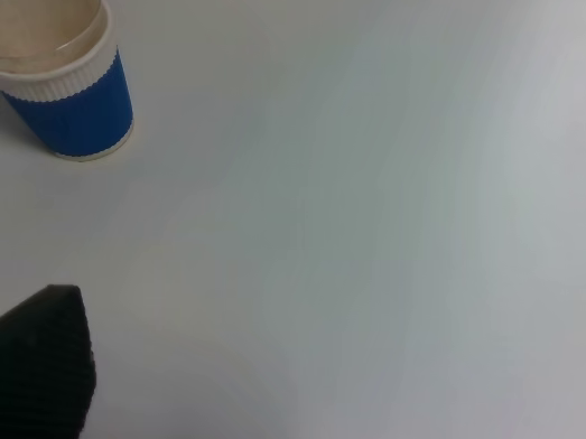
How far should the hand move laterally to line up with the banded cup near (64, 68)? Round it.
Left: 0.15 metres.

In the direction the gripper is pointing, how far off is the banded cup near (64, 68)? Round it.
0.24 metres.

